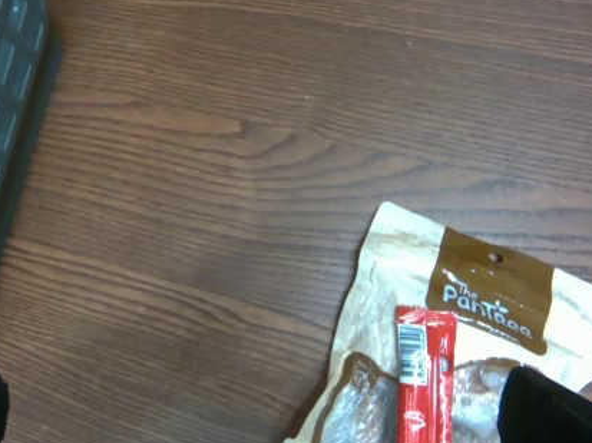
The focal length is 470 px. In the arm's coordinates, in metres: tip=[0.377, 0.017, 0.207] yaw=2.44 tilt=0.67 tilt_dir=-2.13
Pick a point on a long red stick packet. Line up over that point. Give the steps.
Long red stick packet: at (425, 326)
Where the gripper would land: (282, 349)
Offset right in the image ≈ 0.082 m
Offset up in the image ≈ 0.016 m
Image right, in the arm's axes = (cos(yaw), sin(yaw)) = (cos(2.44), sin(2.44)) = (-0.764, 0.645)
Image up, in the arm's axes = (-sin(yaw), cos(yaw)) = (-0.645, -0.764)
Move = offset right × image right + offset up × image up = 0.082 × (-0.764, 0.645) + 0.016 × (-0.645, -0.764) = (-0.073, 0.041) m
Target = tip + move = (0.377, 0.017) + (-0.073, 0.041) = (0.304, 0.058) m
Distance to move = √((-0.073)² + 0.041²) = 0.084 m
Lined up before moving (within 0.02 m)? 0.084 ≥ 0.02, so no
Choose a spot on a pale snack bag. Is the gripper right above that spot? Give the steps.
Pale snack bag: at (539, 320)
Where the gripper would land: (282, 349)
Offset right in the image ≈ 0.151 m
Offset up in the image ≈ 0.019 m
Image right, in the arm's axes = (cos(yaw), sin(yaw)) = (cos(2.44), sin(2.44)) = (-0.764, 0.645)
Image up, in the arm's axes = (-sin(yaw), cos(yaw)) = (-0.645, -0.764)
Move = offset right × image right + offset up × image up = 0.151 × (-0.764, 0.645) + 0.019 × (-0.645, -0.764) = (-0.128, 0.083) m
Target = tip + move = (0.377, 0.017) + (-0.128, 0.083) = (0.249, 0.100) m
Distance to move = √((-0.128)² + 0.083²) = 0.153 m
Lined up (within 0.02 m)? 0.153 ≥ 0.02, so no
